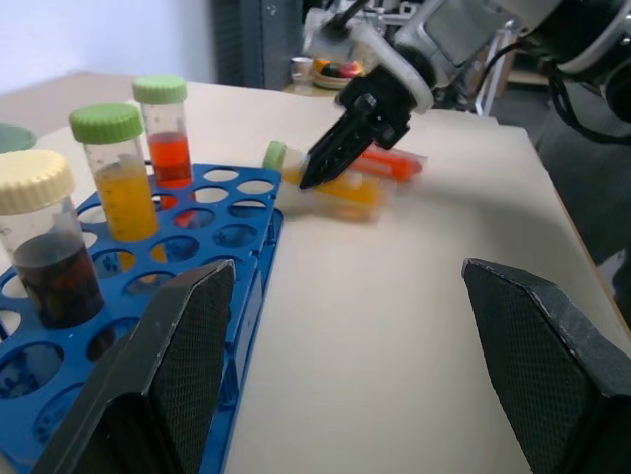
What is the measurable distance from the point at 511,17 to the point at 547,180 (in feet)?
0.691

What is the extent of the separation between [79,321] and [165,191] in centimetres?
14.1

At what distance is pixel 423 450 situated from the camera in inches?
7.28

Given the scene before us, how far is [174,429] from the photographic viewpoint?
6.3cm

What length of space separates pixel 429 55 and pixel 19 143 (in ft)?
1.563

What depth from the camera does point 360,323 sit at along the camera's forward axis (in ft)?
0.821

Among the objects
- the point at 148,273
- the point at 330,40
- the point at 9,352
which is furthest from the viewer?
the point at 330,40

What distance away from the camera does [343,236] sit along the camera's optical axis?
0.330 m

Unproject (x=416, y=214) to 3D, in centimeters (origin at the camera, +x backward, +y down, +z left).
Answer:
(-36.3, -2.1, -9.3)

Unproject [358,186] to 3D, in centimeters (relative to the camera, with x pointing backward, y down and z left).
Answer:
(-36.6, -4.7, -4.0)

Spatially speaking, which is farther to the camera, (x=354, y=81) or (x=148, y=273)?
(x=354, y=81)

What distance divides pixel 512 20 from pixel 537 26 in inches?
0.73

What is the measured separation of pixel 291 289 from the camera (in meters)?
0.276

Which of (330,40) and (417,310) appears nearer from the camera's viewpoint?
(417,310)

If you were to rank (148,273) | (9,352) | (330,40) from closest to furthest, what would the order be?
(9,352) → (148,273) → (330,40)

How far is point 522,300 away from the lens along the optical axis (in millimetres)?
75

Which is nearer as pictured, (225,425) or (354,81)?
(225,425)

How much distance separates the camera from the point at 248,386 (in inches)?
8.30

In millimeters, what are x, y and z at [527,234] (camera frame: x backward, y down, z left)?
(-345, -2, -185)

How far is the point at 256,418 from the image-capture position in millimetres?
196

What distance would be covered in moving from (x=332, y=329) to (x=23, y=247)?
6.48 inches

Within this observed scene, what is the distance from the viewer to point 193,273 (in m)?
0.089

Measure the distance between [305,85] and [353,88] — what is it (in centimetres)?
107.2
